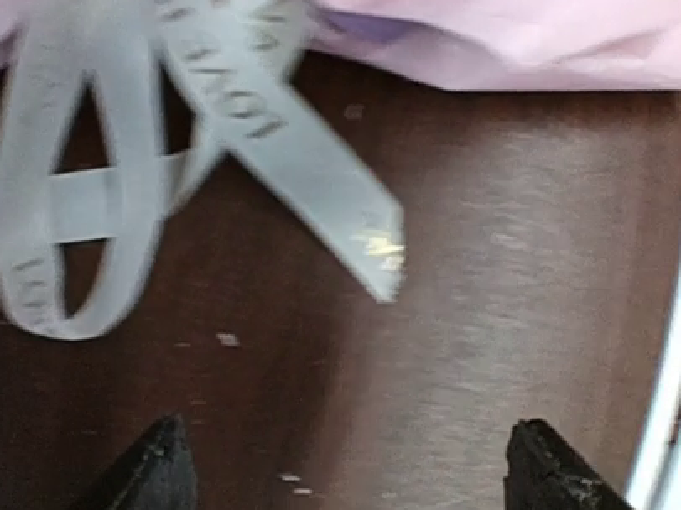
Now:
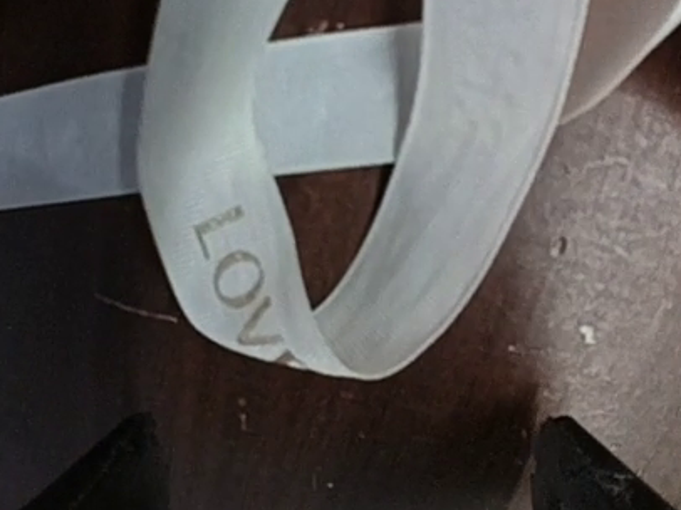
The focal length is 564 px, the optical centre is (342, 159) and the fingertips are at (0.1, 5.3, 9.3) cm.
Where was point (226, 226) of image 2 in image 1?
[31, 268]
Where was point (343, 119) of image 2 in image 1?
[84, 215]
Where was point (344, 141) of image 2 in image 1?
[87, 226]
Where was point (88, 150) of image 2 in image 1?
out of view
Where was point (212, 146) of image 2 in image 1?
[25, 228]
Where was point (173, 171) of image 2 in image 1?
[6, 240]
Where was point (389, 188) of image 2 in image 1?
[107, 250]
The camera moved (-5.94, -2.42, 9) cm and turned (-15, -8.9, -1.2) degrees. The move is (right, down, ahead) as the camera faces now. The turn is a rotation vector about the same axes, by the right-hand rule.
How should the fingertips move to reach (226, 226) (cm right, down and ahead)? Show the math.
Same point in image 1: (31, 268)
Lens distortion: too large to triangulate
Depth by eye ≈ 9.8 cm
Right of the camera = (x - centre x) × depth / focal length = (226 - 342) × 9.8 / 564 = -2.0 cm
Down from the camera = (y - centre y) × depth / focal length = (226 - 159) × 9.8 / 564 = 1.2 cm
Offset = (right, down, depth) - fingertips = (-2.0, 1.2, 9.8) - (0.1, 5.3, 9.3) = (-2.1, -4.1, 0.5) cm
Between the fingers? no
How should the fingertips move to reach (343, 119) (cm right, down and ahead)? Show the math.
Same point in image 1: (84, 215)
Lens distortion: too large to triangulate
Depth by eye ≈ 9.9 cm
Right of the camera = (x - centre x) × depth / focal length = (343 - 342) × 9.9 / 564 = 0.0 cm
Down from the camera = (y - centre y) × depth / focal length = (119 - 159) × 9.9 / 564 = -0.7 cm
Offset = (right, down, depth) - fingertips = (0.0, -0.7, 9.9) - (0.1, 5.3, 9.3) = (-0.1, -6.0, 0.6) cm
Between the fingers? no
